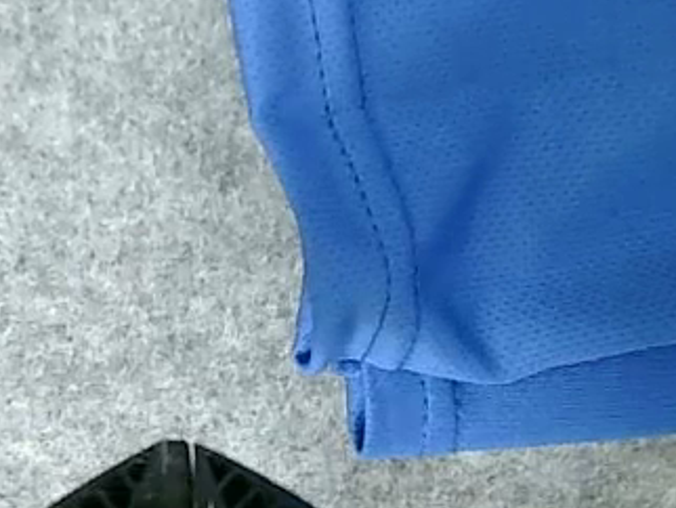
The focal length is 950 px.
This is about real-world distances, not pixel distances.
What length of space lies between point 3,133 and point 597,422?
0.116 metres

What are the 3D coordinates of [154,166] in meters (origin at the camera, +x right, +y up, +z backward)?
(-0.032, 0.015, -0.163)

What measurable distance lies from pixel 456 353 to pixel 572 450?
1.58 inches

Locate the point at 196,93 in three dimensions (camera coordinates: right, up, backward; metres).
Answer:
(-0.024, 0.027, -0.160)

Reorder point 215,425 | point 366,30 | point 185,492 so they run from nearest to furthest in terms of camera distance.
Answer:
point 185,492
point 366,30
point 215,425

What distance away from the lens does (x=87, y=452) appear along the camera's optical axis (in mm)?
178

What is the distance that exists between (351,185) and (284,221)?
15mm

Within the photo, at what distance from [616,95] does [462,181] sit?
0.028 meters

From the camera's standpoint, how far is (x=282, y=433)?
18.1cm

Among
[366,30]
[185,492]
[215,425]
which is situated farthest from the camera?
[215,425]

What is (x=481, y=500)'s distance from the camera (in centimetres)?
19.0

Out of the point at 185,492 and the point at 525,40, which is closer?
the point at 185,492

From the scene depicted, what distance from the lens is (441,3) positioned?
0.158 metres

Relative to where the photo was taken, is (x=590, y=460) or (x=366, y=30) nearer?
(x=366, y=30)

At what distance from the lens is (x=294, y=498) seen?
0.377 ft

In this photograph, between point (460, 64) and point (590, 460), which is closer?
point (460, 64)

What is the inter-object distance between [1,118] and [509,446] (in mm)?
107

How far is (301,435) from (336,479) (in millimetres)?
12

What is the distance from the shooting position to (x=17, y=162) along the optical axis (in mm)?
160

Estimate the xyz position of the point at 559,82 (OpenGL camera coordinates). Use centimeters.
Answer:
(3.5, 2.8, -16.3)

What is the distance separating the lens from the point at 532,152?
0.164 metres

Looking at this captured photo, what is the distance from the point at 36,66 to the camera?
156 mm

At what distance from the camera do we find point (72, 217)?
0.538ft
